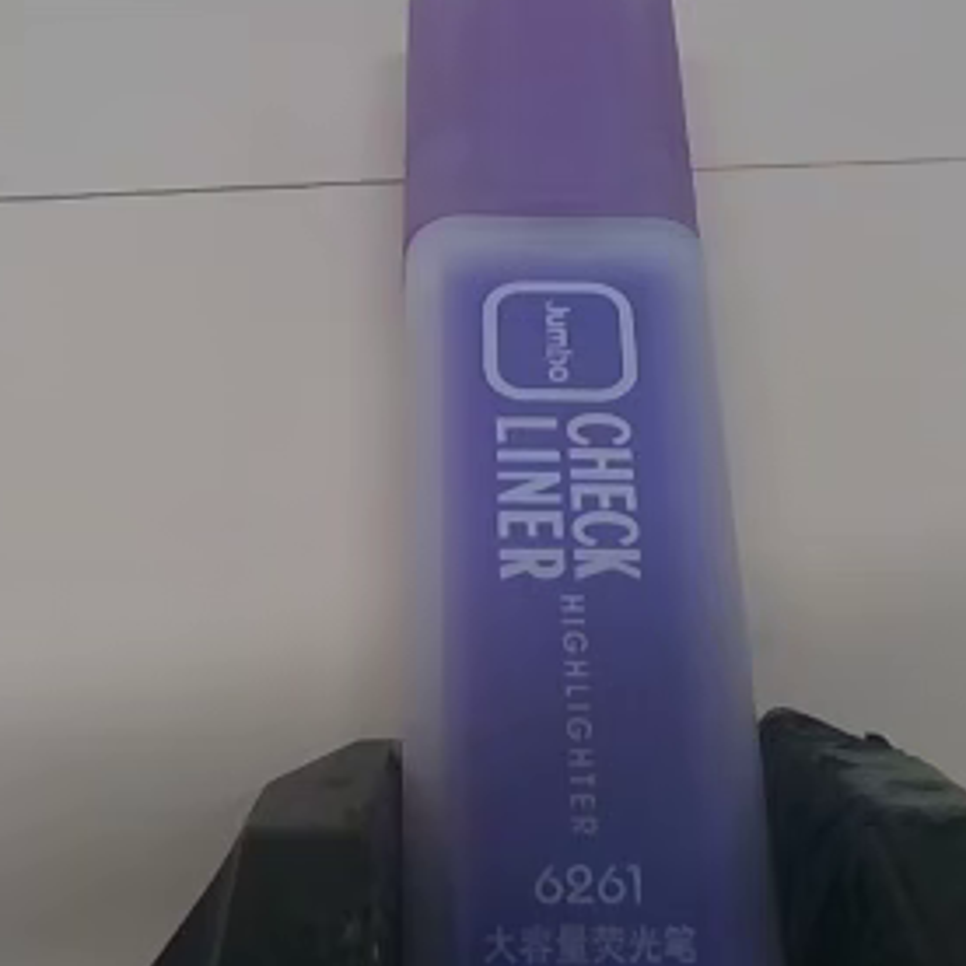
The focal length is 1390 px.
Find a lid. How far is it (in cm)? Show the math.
Position in the image: (547, 78)
Edges: (409, 87), (678, 77)
Size in pixels = sqrt((678 - 409)^2 + (87 - 77)^2) = 269 px
Real size ≈ 2.4 cm
Depth = focal length * real size / size in pixels = 1390 * 2.4 / 269 = 12.4 cm
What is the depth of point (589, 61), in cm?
11.9
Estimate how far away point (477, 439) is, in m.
0.101
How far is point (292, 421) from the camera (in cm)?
13.2
